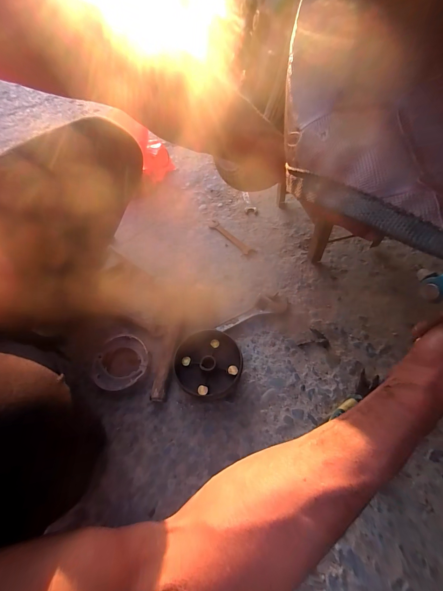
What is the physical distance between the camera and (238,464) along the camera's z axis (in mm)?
229

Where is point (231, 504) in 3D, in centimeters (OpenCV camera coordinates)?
(0.8, 15.9, 19.1)

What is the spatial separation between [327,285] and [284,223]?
0.25 metres

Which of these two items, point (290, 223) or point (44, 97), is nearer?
point (290, 223)

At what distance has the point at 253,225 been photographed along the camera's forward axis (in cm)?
79.0

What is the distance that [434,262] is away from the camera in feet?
2.17

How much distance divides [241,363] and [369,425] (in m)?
0.32

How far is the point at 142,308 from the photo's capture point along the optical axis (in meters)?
0.62

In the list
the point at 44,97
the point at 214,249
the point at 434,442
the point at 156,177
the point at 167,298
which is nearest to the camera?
the point at 434,442

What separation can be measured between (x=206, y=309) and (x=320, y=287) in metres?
0.30

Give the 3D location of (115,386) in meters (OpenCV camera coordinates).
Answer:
(-0.217, 0.188, 0.516)

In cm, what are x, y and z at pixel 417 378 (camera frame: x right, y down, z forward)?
(15.8, 6.7, 20.2)

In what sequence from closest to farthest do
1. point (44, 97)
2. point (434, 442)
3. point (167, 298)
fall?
point (434, 442) < point (167, 298) < point (44, 97)

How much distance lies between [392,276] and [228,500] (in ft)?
2.18

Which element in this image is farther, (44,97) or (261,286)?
(44,97)

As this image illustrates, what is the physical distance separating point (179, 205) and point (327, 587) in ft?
3.15

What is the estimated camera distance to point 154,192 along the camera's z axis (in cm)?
92.1

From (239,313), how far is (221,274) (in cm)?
13.9

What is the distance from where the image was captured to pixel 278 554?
0.17m

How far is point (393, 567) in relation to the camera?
36.7 cm

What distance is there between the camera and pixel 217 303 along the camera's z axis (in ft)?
2.07

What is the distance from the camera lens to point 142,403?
0.51m

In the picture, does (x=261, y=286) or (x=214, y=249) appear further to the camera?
(x=214, y=249)
